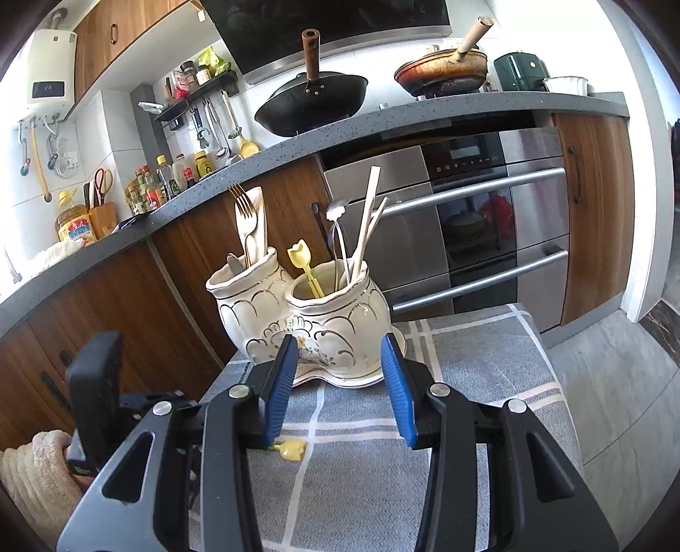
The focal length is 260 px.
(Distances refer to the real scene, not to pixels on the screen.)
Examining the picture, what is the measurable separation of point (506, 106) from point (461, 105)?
0.112m

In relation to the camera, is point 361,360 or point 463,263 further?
point 463,263

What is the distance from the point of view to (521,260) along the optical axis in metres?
0.533

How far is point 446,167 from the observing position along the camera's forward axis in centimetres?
46.2

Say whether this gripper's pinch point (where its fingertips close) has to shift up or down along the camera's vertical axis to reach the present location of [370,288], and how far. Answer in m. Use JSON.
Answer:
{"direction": "up", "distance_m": 0.027}

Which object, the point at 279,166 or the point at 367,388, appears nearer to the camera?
the point at 367,388

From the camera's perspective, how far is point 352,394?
253 millimetres

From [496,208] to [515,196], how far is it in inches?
2.45

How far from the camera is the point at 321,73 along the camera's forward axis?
1.815 feet

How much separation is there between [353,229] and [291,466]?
43.9 cm

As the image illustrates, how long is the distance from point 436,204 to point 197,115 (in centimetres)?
103.2

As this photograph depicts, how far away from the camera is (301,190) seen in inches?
19.61

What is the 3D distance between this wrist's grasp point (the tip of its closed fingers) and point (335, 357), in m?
0.104

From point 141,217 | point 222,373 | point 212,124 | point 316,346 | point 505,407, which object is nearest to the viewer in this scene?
point 505,407

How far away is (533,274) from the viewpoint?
544 millimetres

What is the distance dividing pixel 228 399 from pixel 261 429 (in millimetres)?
15

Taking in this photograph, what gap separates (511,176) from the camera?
1.387 feet

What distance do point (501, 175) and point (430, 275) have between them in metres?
0.285

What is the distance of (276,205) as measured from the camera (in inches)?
20.18

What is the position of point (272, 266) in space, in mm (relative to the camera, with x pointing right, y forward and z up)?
(-62, 247, 11)

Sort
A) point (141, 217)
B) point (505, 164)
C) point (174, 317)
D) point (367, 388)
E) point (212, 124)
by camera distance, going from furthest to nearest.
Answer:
point (212, 124)
point (174, 317)
point (141, 217)
point (505, 164)
point (367, 388)

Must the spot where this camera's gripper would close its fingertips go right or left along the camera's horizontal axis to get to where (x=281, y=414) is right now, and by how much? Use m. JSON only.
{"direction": "left", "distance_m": 0.021}

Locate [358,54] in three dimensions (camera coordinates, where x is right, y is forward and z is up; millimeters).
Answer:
(90, 777, 916)

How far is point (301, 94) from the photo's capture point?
53.1 centimetres

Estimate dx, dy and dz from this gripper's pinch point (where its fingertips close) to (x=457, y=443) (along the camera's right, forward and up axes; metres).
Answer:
(0.030, -0.077, -0.006)

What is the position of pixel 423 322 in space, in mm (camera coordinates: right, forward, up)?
(110, 318, -56)
